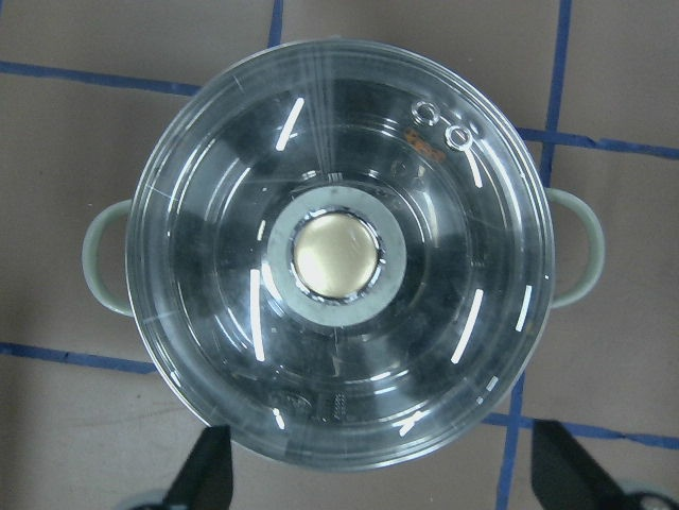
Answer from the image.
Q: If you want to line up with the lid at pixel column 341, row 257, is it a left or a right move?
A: Left
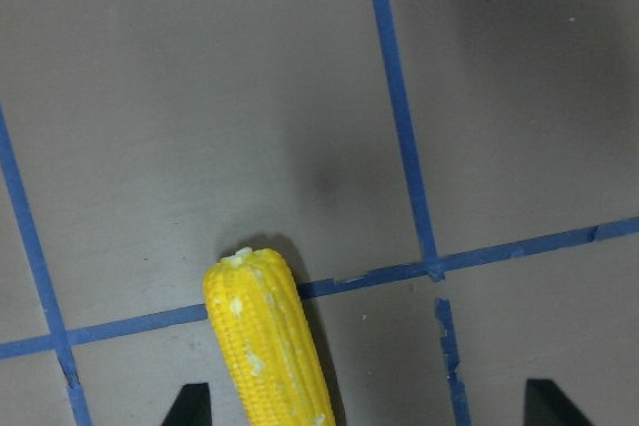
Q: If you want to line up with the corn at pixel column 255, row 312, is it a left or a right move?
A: Left
